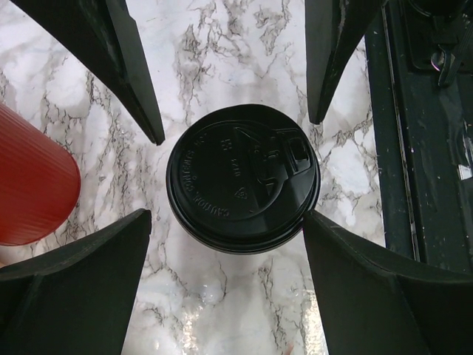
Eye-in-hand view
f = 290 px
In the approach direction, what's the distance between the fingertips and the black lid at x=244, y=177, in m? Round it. 0.02 metres in the pointing direction.
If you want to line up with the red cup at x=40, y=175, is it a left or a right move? For the red cup at x=40, y=175, it's left.
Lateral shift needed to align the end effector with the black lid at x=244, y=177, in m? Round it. Probably 0.01 metres right.
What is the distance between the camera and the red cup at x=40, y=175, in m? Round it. I'd estimate 0.23 metres.
